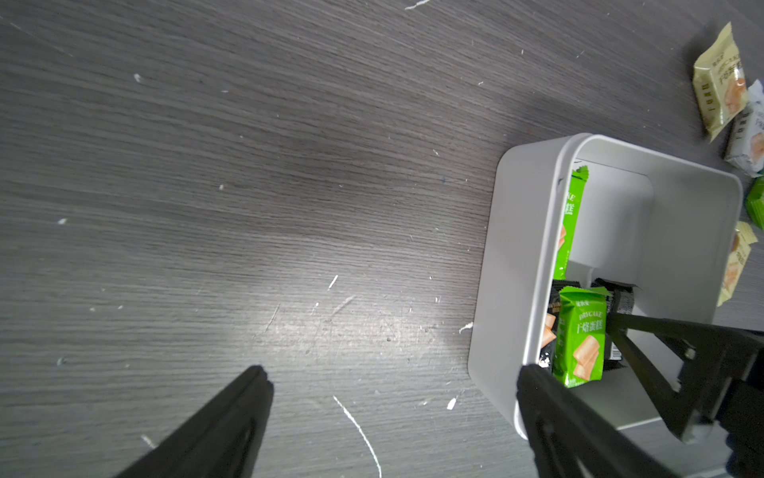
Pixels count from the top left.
Prompt: Before grasping the green DRYCAKE packet at <579, 352>, should you move the gripper right? (Y/N)
Response: Y

Prompt: Are the jaws nearer the black packet at <550, 355> or the storage box at <659, 214>?
Response: black packet

Prompt: What is the remaining forward travel for the fingers to reach the green DRYCAKE packet at <579, 352> (centimeters)? A rough figure will do. Just the number.
Response: 7

